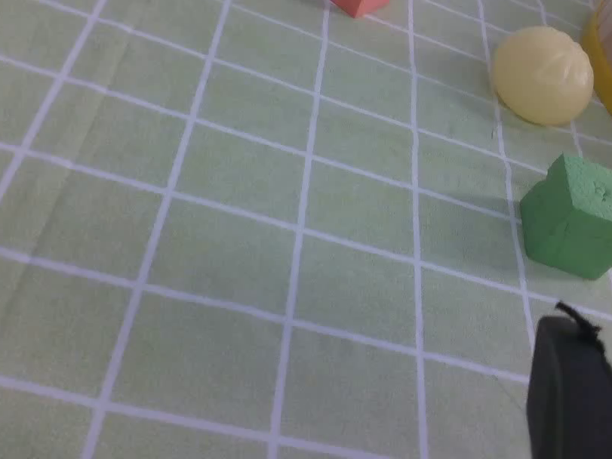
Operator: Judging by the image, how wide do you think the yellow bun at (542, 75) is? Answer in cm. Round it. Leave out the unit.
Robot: 5
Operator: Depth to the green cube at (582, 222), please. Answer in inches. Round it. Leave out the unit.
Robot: 11
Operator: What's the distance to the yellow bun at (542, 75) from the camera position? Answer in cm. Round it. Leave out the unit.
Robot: 34
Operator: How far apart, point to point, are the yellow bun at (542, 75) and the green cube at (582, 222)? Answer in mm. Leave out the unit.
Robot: 97
